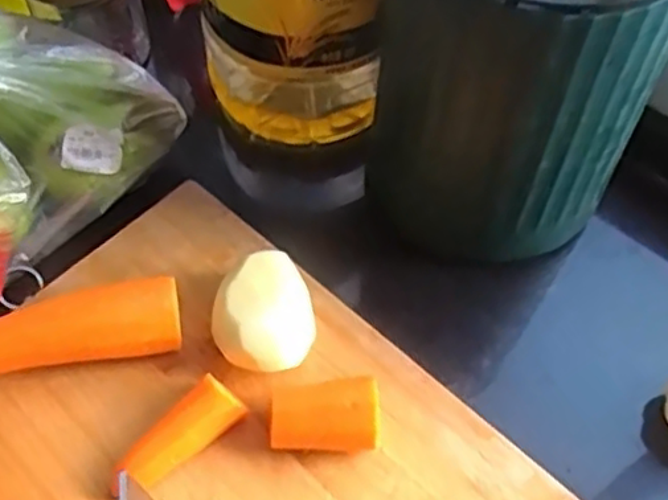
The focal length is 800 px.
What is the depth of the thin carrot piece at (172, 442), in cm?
43.1
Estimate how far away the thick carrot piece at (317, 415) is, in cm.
43.1
